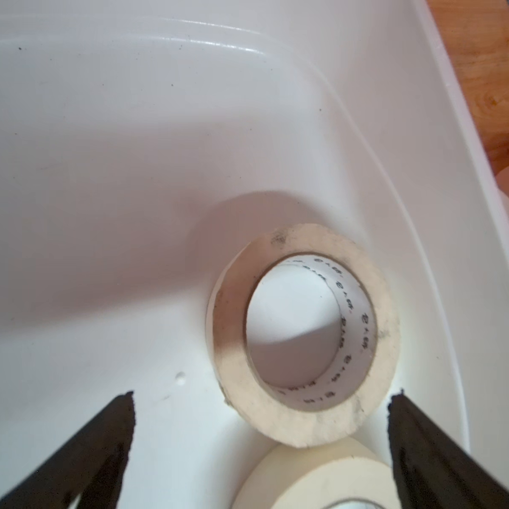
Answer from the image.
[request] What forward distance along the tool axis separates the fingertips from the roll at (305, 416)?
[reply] Roughly 34 mm ahead of the tips.
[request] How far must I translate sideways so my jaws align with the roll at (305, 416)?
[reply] Should be 26 mm right.
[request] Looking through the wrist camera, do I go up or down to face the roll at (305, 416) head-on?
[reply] Looks like down.
